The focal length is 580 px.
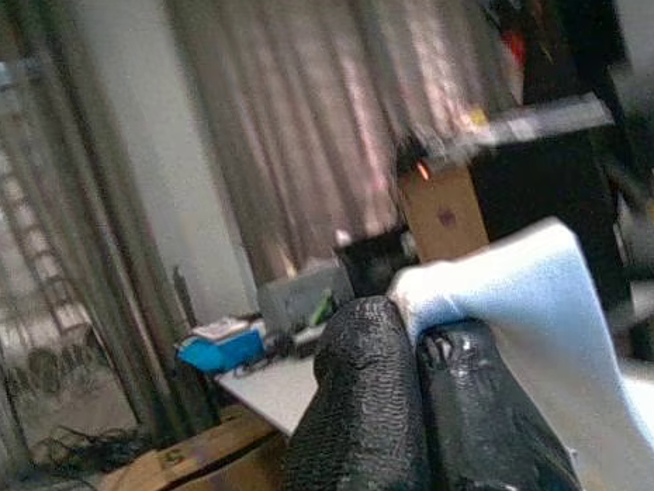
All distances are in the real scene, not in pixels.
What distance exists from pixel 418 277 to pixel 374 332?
1.6 centimetres

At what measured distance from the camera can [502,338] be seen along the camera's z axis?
9.1cm

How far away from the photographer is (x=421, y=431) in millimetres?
65

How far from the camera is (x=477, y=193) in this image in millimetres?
858

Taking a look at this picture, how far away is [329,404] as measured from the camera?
70 mm

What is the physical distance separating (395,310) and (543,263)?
0.027 meters

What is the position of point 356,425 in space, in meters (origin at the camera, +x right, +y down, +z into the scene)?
(0.003, 0.021, 0.064)

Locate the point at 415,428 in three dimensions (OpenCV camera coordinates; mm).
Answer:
(10, 21, 64)

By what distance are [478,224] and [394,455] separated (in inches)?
33.48

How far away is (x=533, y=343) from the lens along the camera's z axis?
92mm

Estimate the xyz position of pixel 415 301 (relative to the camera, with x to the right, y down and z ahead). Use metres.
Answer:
(0.013, 0.009, 0.086)

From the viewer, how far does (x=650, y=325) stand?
991 mm

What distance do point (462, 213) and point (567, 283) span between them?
83.3 cm

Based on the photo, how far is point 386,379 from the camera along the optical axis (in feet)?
0.229

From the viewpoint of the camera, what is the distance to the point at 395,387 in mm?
69

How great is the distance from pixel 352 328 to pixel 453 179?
850mm

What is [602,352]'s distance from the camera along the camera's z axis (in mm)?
94
